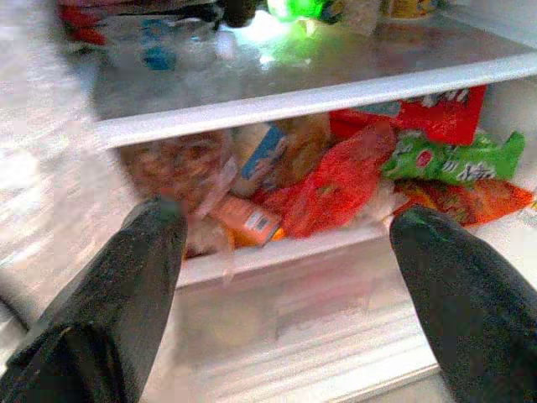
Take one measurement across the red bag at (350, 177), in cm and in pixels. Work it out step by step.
True size ≈ 16.5 cm
Opposite edges: (283, 220), (391, 152)
Apparent size = √((391 - 283)² + (220 - 152)²) = 128 px
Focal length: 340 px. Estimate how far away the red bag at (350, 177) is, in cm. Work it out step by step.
Distance from the camera = focal length · true size / apparent size = 340 · 16.5 / 128 = 43.8 cm
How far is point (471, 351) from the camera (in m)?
0.068
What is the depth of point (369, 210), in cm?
44.0
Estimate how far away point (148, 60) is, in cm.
36.0
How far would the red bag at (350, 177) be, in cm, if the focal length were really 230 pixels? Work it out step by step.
Distance from the camera = focal length · true size / apparent size = 230 · 16.5 / 128 = 29.6 cm
